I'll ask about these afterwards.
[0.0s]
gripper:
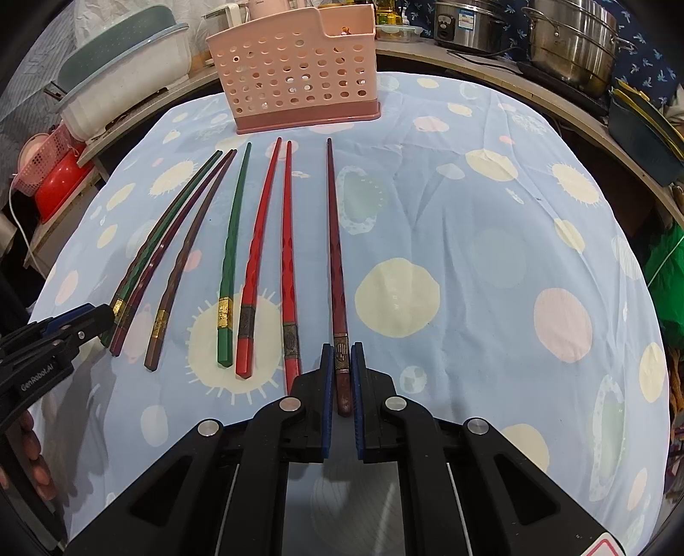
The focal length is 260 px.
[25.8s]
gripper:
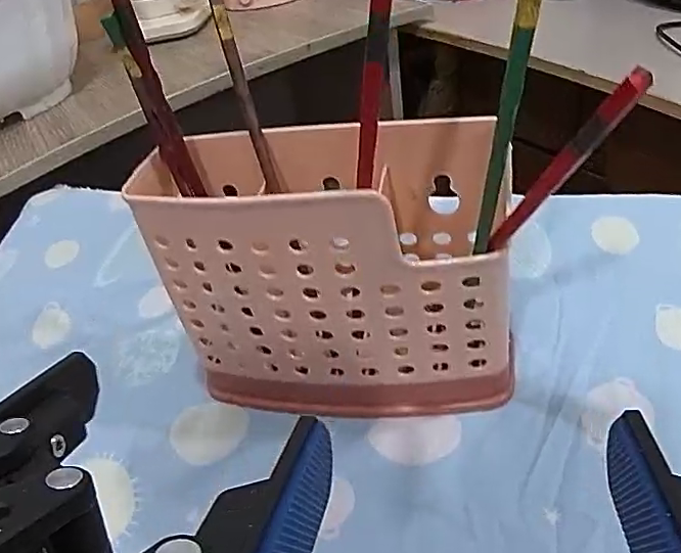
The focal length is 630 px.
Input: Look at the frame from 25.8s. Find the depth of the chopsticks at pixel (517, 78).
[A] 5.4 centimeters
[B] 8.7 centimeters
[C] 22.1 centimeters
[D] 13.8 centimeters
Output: [C]
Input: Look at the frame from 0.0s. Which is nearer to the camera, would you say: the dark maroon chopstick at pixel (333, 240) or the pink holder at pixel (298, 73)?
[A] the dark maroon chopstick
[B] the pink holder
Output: [A]
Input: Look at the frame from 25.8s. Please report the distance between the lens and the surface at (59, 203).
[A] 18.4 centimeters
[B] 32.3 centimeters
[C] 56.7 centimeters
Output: [C]
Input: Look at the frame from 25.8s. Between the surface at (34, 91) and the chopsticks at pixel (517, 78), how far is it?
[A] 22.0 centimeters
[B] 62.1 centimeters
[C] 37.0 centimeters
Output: [B]
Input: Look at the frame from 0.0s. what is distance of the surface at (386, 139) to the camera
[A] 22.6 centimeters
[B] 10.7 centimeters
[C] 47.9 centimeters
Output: [A]
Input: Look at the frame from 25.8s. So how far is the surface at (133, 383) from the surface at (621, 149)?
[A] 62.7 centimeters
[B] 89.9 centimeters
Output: [A]
